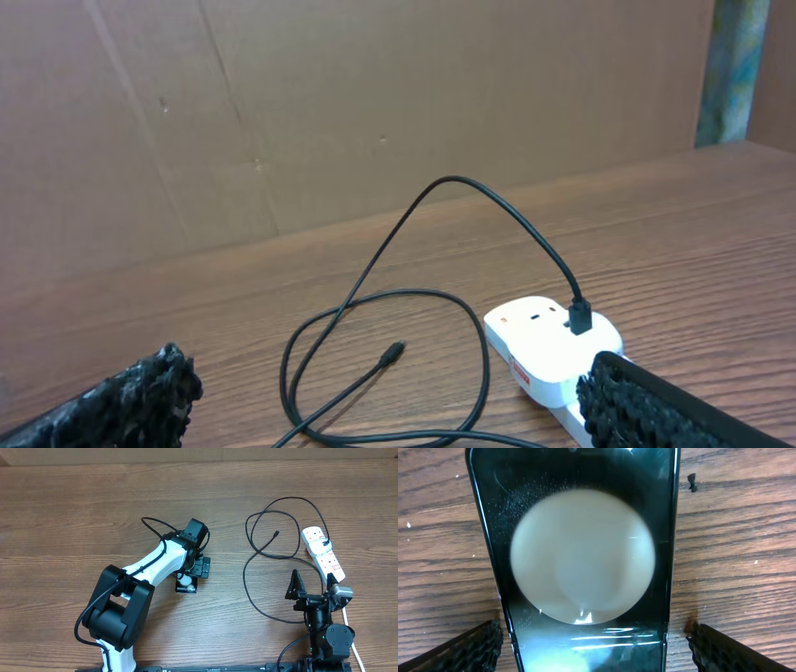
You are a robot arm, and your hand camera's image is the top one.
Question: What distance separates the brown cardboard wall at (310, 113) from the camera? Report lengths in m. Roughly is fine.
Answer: 0.58 meters.

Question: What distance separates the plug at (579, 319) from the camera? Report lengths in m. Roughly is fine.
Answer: 0.25 meters.

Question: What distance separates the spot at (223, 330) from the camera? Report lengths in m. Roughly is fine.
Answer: 0.44 meters.

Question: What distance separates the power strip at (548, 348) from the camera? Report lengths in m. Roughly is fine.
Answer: 0.26 meters.

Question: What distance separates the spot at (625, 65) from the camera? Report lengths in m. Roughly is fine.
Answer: 0.57 meters.

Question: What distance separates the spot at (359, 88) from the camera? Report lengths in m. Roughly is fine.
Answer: 0.57 meters.

